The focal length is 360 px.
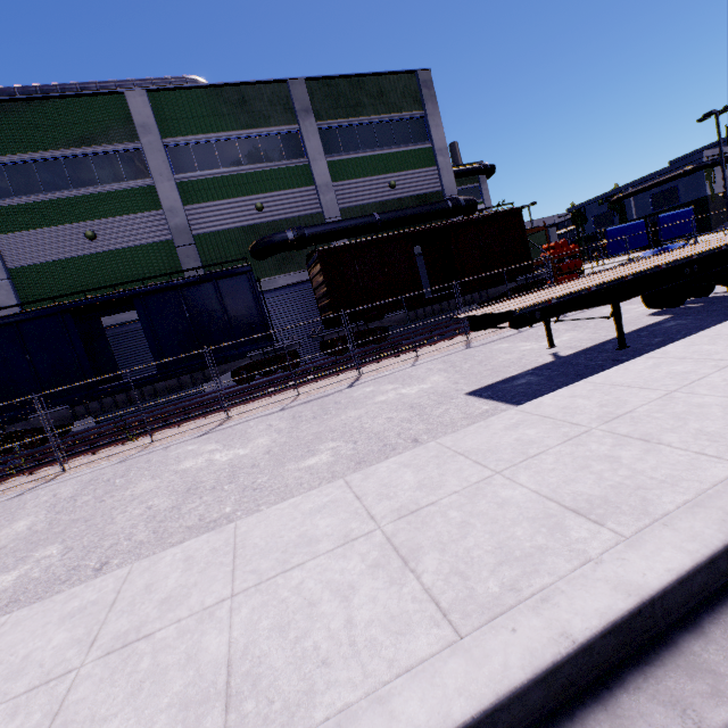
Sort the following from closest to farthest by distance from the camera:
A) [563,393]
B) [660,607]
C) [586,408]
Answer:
[660,607], [586,408], [563,393]

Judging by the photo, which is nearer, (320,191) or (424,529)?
(424,529)

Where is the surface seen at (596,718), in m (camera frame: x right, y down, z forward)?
(1.04, 1.58, 1.62)

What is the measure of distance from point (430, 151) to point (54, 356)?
2219cm

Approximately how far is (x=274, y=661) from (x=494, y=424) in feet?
11.4

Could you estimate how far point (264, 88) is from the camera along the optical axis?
19484 mm

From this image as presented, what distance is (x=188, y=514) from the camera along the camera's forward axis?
5621mm

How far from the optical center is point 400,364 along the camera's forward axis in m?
11.9

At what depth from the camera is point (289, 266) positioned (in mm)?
20328

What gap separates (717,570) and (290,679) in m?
2.45

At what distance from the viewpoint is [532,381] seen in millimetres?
7512

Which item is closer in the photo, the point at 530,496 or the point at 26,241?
the point at 530,496

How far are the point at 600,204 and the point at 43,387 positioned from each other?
79.6 meters

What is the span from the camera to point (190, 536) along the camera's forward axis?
491cm

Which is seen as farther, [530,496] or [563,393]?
[563,393]

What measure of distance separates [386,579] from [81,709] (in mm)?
1939

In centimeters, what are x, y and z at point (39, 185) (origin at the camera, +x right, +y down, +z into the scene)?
(-1497, -821, 1678)

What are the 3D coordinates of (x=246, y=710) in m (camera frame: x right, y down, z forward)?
(-0.61, 1.79, 1.88)

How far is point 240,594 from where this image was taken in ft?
9.09

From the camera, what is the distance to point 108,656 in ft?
8.21

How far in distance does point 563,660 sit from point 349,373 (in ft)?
35.0

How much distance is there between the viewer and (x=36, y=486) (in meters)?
8.86

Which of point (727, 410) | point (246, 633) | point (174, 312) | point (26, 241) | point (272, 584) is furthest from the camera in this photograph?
point (26, 241)
